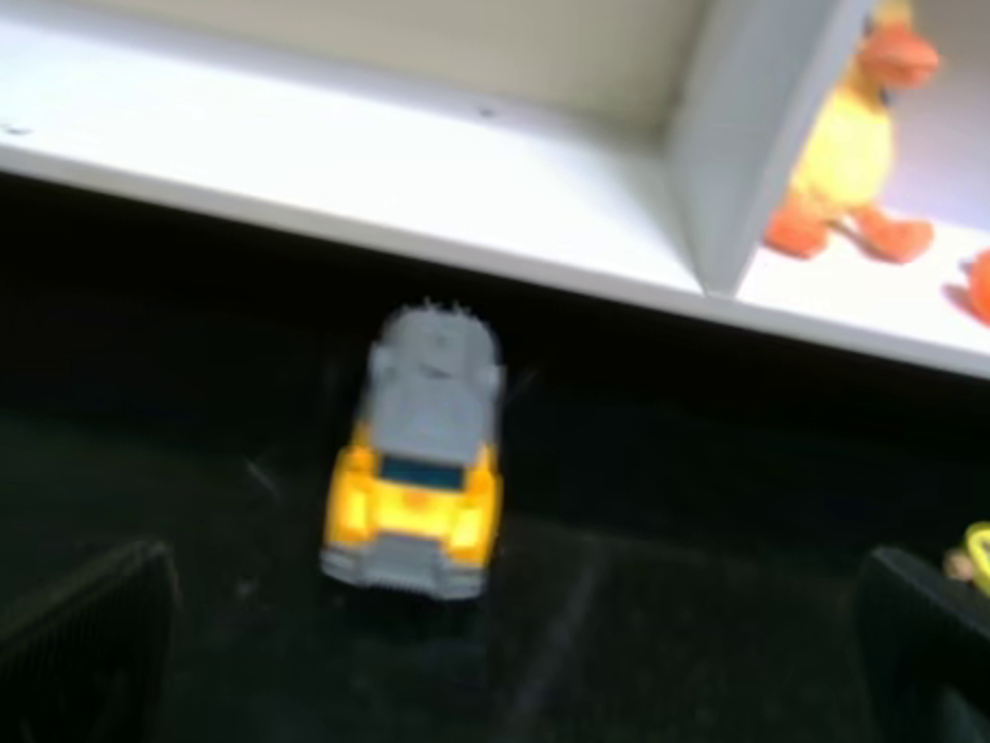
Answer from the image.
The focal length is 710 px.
[request] is the probable toy located at (x=415, y=483) more right than the gripper fingers
[reply] Nope
[request] Estimate the left/right move needed to align the gripper with the plush duck located at (x=845, y=159).
[reply] 16.7 cm to the right
[request] What is the forward (approach-axis) distance from the jaw tips to the plush duck located at (x=845, y=159)?
[reply] 30.1 cm
[request] What distance separates the probable toy located at (x=415, y=483) from the camera?
[reply] 24.5 cm
